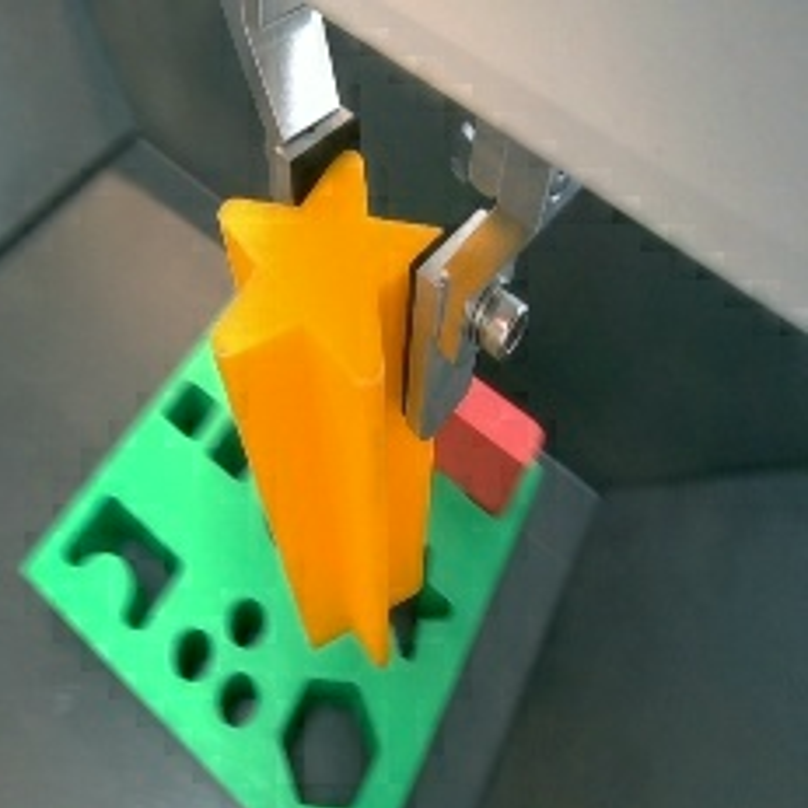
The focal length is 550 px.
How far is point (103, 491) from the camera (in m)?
0.334
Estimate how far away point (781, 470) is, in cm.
32.7
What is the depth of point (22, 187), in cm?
47.4
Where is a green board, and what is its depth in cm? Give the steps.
Location: (201, 631)
Edges: (57, 523), (453, 690)
Span in pixels = √((453 - 57)² + (690 - 523)²) = 430 px
Actual span ≈ 24.3 cm
Depth = focal length × actual span / span in pixels = 550 × 24.3 / 430 = 31.1 cm
